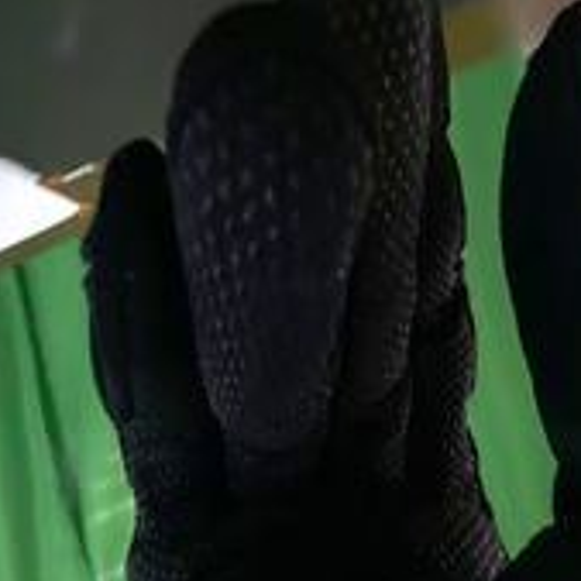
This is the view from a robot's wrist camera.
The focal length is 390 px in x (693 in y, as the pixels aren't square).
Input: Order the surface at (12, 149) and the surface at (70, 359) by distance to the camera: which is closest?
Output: The surface at (12, 149).
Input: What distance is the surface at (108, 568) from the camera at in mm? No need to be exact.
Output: 1259 millimetres.
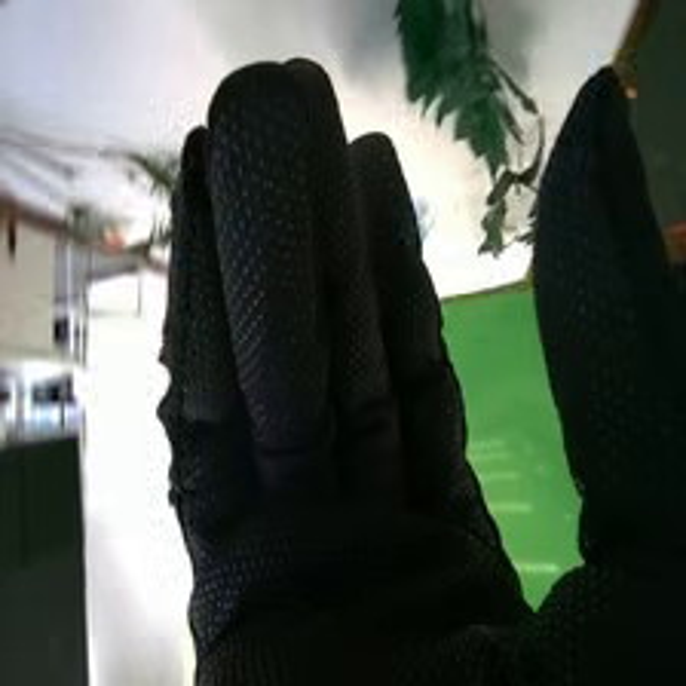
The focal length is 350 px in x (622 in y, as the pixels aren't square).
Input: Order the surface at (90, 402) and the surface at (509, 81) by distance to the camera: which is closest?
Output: The surface at (509, 81).
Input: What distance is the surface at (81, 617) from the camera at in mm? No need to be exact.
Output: 790 millimetres.
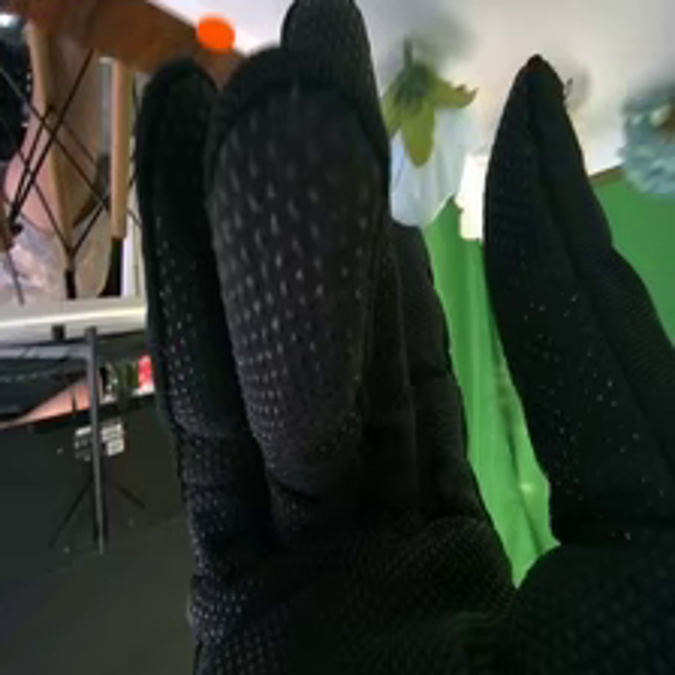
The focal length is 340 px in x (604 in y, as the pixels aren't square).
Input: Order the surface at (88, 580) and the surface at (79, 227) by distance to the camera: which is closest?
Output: The surface at (88, 580).
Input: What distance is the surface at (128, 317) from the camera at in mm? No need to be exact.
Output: 582 millimetres.
